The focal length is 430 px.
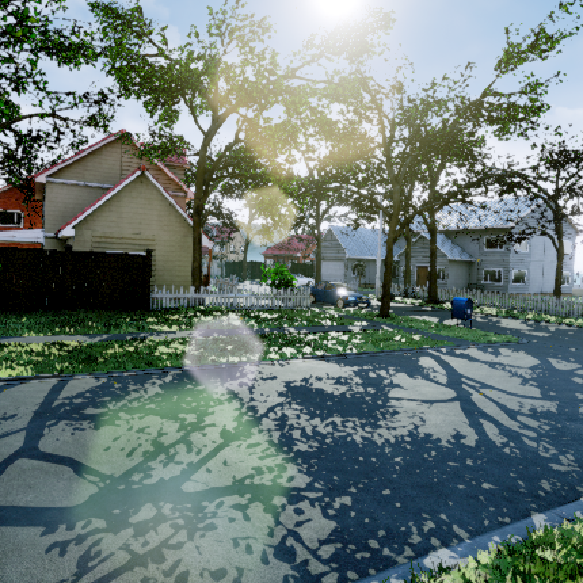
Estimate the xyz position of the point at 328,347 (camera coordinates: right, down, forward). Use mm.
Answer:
(989, 1574, 12555)

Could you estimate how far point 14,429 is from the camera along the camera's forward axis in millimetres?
5630

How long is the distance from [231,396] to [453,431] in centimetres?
360

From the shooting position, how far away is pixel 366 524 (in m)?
4.25

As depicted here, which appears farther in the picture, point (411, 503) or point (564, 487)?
point (564, 487)

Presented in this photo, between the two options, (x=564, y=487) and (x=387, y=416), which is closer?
(x=564, y=487)

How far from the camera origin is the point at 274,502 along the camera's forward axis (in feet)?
14.6

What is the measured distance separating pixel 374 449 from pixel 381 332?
9.99 meters

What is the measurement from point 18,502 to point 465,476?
4.85 m

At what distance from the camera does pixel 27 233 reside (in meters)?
22.0

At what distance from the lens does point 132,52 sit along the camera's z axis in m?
14.5

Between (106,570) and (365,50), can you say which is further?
(365,50)

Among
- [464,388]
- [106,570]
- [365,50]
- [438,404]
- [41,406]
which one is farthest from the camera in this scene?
[365,50]

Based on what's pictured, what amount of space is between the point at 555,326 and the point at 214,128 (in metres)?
18.4

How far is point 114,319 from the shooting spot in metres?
14.8

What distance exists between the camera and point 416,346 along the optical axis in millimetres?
13879

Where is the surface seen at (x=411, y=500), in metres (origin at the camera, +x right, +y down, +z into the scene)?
(1.21, 2.16, 4.74)

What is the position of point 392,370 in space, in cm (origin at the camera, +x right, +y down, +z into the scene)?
(231, 184, 1059)

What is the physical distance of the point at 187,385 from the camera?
823cm

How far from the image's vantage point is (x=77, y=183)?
2307 cm

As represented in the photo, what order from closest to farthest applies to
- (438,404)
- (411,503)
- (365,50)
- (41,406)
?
(411,503) < (41,406) < (438,404) < (365,50)

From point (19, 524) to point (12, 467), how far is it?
46.3 inches

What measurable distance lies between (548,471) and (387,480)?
2.15 m
